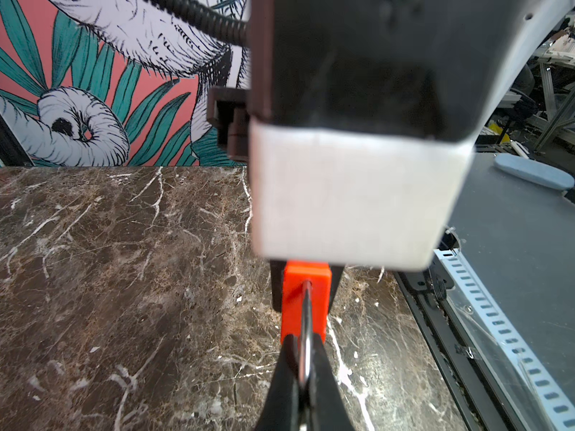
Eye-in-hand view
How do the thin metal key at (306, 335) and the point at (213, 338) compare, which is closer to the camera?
The thin metal key at (306, 335)
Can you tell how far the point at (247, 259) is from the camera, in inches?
14.7 in
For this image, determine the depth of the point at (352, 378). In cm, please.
26.6 cm
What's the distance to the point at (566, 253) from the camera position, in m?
0.401 m
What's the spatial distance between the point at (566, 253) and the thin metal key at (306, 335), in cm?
58.4 cm
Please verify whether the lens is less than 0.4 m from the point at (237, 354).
Yes
